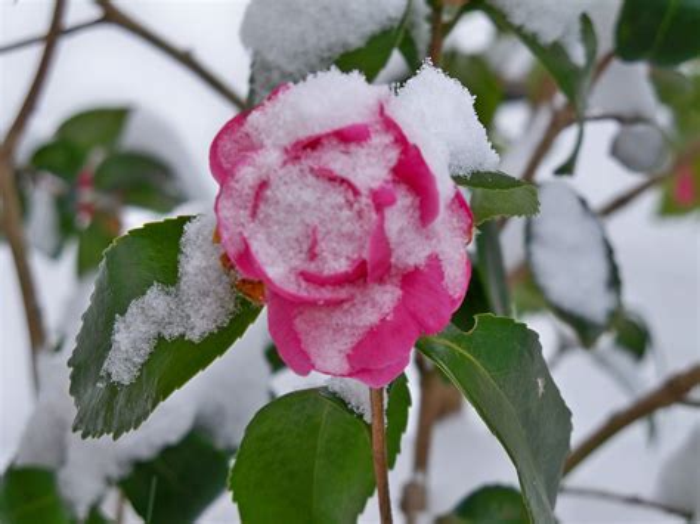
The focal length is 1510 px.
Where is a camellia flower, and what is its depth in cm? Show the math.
Position in the image: (352, 216)
Opposite edges: (340, 375), (358, 74)
Apparent size = √((358 − 340)² + (375 − 74)²) = 302 px
Physical size ≈ 6.2 cm
Distance = focal length × physical size ÷ apparent size = 1510 × 6.2 ÷ 302 = 31.0 cm
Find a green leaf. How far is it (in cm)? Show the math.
Position in the image: (166, 356)
Opposite edges: (107, 433), (175, 220)
Apparent size = √((175 − 107)² + (433 − 220)²) = 224 px
Physical size ≈ 5.2 cm
Distance = focal length × physical size ÷ apparent size = 1510 × 5.2 ÷ 224 = 35.1 cm
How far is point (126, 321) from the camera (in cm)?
34.6
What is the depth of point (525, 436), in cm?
35.4
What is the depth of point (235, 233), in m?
0.31
